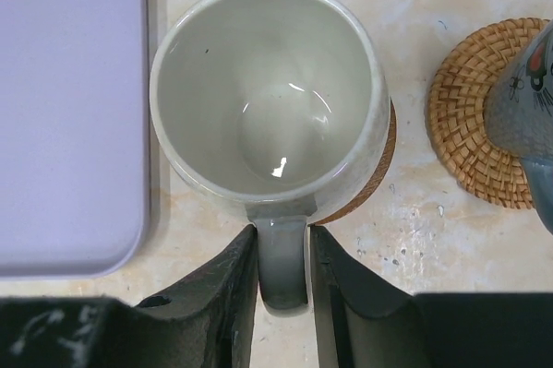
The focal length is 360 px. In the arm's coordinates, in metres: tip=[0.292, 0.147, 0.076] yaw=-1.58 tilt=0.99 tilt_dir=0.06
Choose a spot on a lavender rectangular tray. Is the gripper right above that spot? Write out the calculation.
Lavender rectangular tray: pixel (75, 193)
Going straight down, the gripper lands at: (286, 238)
Error right in the picture ≈ -0.136 m
Error up in the picture ≈ 0.026 m
Picture right, in the arm's axes = (cos(yaw), sin(yaw)) = (cos(-1.58), sin(-1.58)) = (-0.009, -1.000)
Picture up, in the arm's axes = (-sin(yaw), cos(yaw)) = (1.000, -0.009)
Move = error right × picture right + error up × picture up = -0.136 × (-0.009, -1.000) + 0.026 × (1.000, -0.009) = (0.027, 0.136) m
Target = tip + move = (0.292, 0.147) + (0.027, 0.136) = (0.319, 0.283) m
Distance to move = √(0.027² + 0.136²) = 0.139 m
Lined up (within 0.02 m)? 0.139 ≥ 0.02, so no
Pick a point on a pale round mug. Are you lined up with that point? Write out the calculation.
Pale round mug: pixel (270, 99)
Going straight down, the gripper lands at: (286, 238)
Error right in the picture ≈ -0.010 m
Error up in the picture ≈ 0.065 m
Picture right, in the arm's axes = (cos(yaw), sin(yaw)) = (cos(-1.58), sin(-1.58)) = (-0.009, -1.000)
Picture up, in the arm's axes = (-sin(yaw), cos(yaw)) = (1.000, -0.009)
Move = error right × picture right + error up × picture up = -0.010 × (-0.009, -1.000) + 0.065 × (1.000, -0.009) = (0.065, 0.009) m
Target = tip + move = (0.292, 0.147) + (0.065, 0.009) = (0.357, 0.156) m
Distance to move = √(0.065² + 0.009²) = 0.066 m
Lined up (within 0.02 m)? 0.066 ≥ 0.02, so no
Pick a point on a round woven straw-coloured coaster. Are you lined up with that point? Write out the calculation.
Round woven straw-coloured coaster: pixel (489, 172)
Going straight down, the gripper lands at: (286, 238)
Error right in the picture ≈ 0.107 m
Error up in the picture ≈ 0.036 m
Picture right, in the arm's axes = (cos(yaw), sin(yaw)) = (cos(-1.58), sin(-1.58)) = (-0.009, -1.000)
Picture up, in the arm's axes = (-sin(yaw), cos(yaw)) = (1.000, -0.009)
Move = error right × picture right + error up × picture up = 0.107 × (-0.009, -1.000) + 0.036 × (1.000, -0.009) = (0.035, -0.107) m
Target = tip + move = (0.292, 0.147) + (0.035, -0.107) = (0.327, 0.040) m
Distance to move = √(0.035² + (-0.107)²) = 0.113 m
Lined up (within 0.02 m)? 0.113 ≥ 0.02, so no
